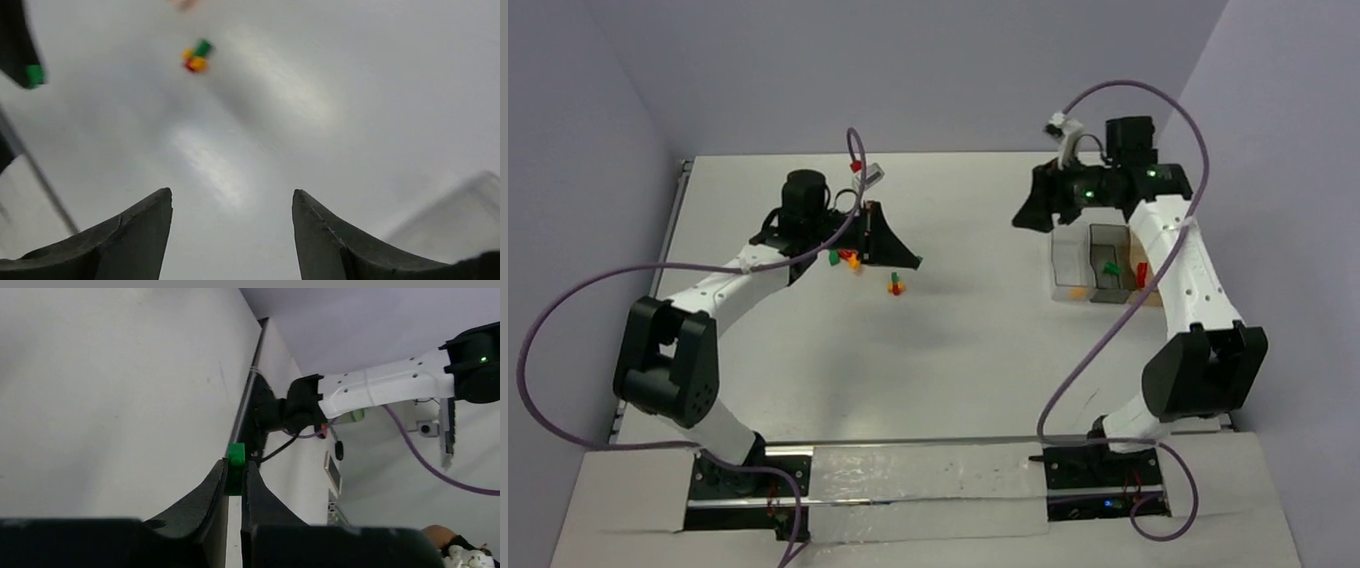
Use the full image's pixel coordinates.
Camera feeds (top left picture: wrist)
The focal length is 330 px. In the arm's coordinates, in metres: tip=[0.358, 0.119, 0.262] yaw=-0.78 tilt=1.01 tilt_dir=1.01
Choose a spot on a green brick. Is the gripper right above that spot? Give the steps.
Green brick: at (34, 73)
Where the gripper would land: (309, 190)
Gap right in the image ≈ -0.171 m
Gap up in the image ≈ 0.090 m
Image right, in the arm's axes = (cos(yaw), sin(yaw)) = (cos(-0.78), sin(-0.78)) = (0.711, -0.703)
Image up, in the arm's axes = (-sin(yaw), cos(yaw)) = (0.703, 0.711)
Move = gap right · image right + gap up · image up = -0.171 · (0.711, -0.703) + 0.090 · (0.703, 0.711) = (-0.058, 0.184) m
Goal = tip + move = (0.358, 0.119) + (-0.058, 0.184) = (0.300, 0.303) m
Length of the move = √((-0.058)² + 0.184²) = 0.193 m
Lined up (within 0.02 m)? 0.193 ≥ 0.02, so no
